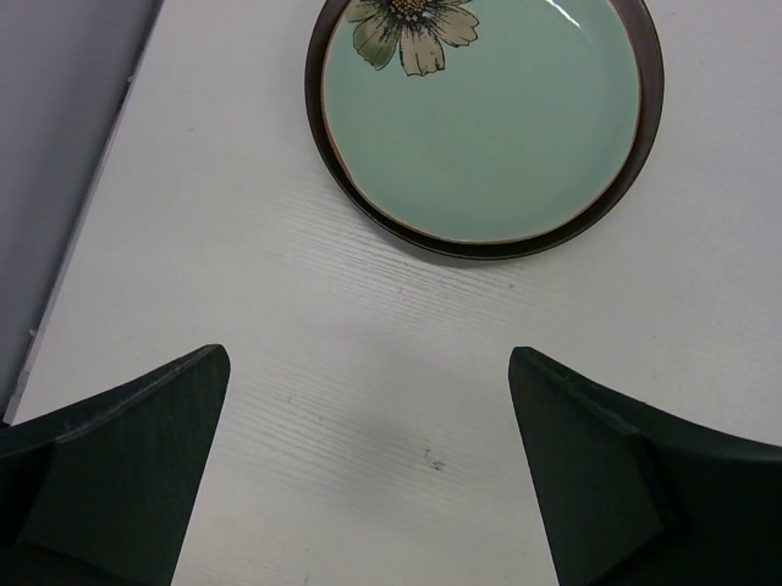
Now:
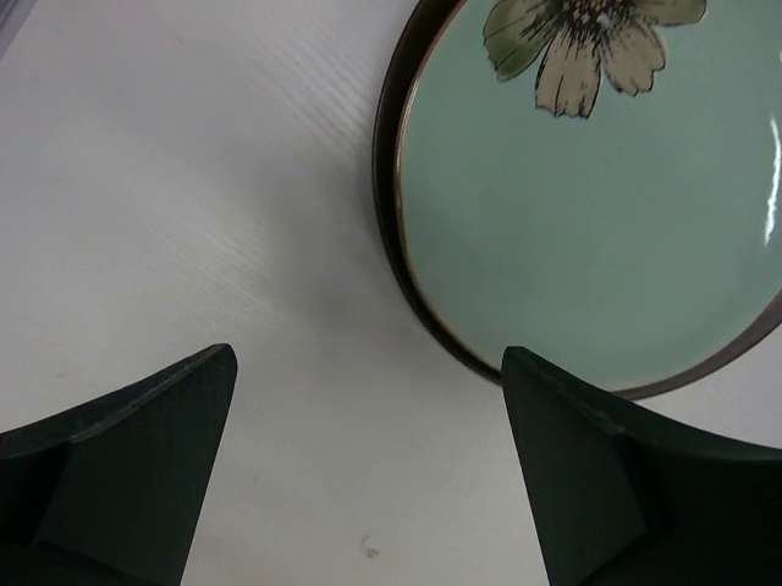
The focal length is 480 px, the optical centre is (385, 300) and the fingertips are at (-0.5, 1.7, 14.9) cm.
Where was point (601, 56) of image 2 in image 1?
[435, 33]
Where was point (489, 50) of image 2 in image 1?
[363, 55]
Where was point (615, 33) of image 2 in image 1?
[437, 18]
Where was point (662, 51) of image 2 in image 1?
[473, 15]
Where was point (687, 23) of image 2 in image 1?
out of view
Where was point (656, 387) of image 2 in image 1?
[583, 220]
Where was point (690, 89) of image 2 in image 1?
[503, 26]
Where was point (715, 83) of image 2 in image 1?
[517, 15]
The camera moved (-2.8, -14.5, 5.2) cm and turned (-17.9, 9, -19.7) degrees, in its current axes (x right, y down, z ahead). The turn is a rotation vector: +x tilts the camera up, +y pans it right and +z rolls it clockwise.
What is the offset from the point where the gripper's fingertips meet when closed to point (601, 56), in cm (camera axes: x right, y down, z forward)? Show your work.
Match in image 1: (435, 33)
Lens distortion: small
Without the rotation = (435, 33) rotated by (17.9, -9, 19.7) degrees = (501, -170)
Disparity in y = -170 - 56 = -226 px
Pixels from centre = -170 - 300 = -470 px
Depth = (focal length * move down - pixels from centre * move ahead) / disparity = (480 * (-14.5) - (-470) * 5.2) / (-226) = (-6960 - (-2444)) / (-226) = -4516 / (-226) = 20.0 cm
Right of the camera ≈ 9.1 cm
Down from the camera ≈ -10.3 cm
Offset = (right, down, depth) - fingertips = (9.1, -10.3, 20.0) - (-0.5, 1.7, 14.9) = (9.6, -12.0, 5.1) cm
Between the fingers? no
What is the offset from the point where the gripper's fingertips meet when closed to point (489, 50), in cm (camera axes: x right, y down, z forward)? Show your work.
Match in image 1: (363, 55)
Lens distortion: small
Without the rotation = (363, 55) rotated by (17.9, -9, 19.7) degrees = (409, -184)
Disparity in y = -184 - 50 = -234 px
Pixels from centre = -184 - 300 = -484 px
Depth = (focal length * move down - pixels from centre * move ahead) / disparity = (480 * (-14.5) - (-484) * 5.2) / (-234) = (-6960 - (-2516.8)) / (-234) = -4443.2 / (-234) = 19.0 cm
Right of the camera = (x - centre x) * depth / focal length = (489 - 385) * 19.0 / 480 = 4.1 cm
Down from the camera = (y - centre y) * depth / focal length = (50 - 300) * 19.0 / 480 = -9.9 cm
Offset = (right, down, depth) - fingertips = (4.1, -9.9, 19.0) - (-0.5, 1.7, 14.9) = (4.6, -11.6, 4.1) cm
Between the fingers? no
